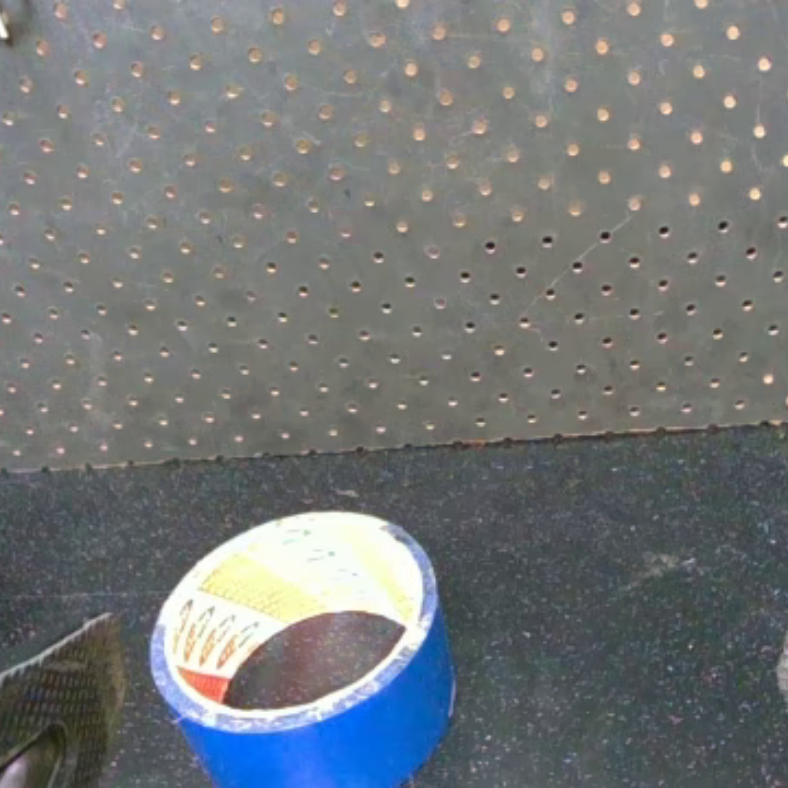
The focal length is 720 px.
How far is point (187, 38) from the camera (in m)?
0.290
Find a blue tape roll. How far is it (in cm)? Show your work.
Location: (357, 736)
Edge pixels: (151, 654), (447, 646)
Apparent span = sqrt((447 - 151)^2 + (654 - 646)^2) = 296 px
Actual span: about 9.2 cm
Depth = focal length * actual span / apparent span = 720 * 9.2 / 296 = 22.4 cm
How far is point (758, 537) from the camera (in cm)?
29.5
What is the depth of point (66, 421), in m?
0.385
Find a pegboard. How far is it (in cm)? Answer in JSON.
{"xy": [187, 228], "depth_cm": 32.9}
